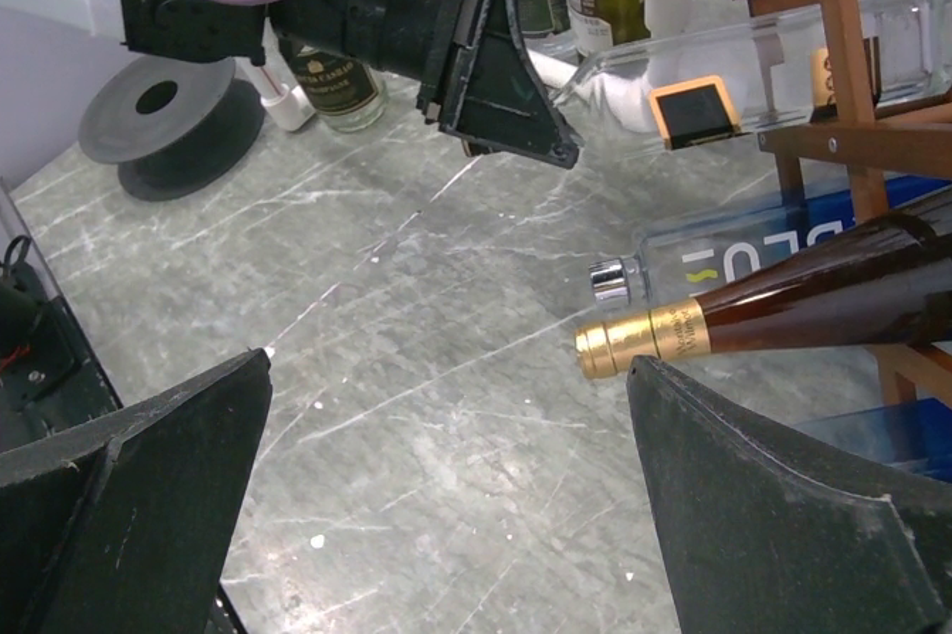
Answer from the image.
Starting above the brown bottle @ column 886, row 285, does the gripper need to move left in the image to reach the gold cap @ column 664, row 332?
yes

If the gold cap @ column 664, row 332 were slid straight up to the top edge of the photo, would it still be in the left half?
no

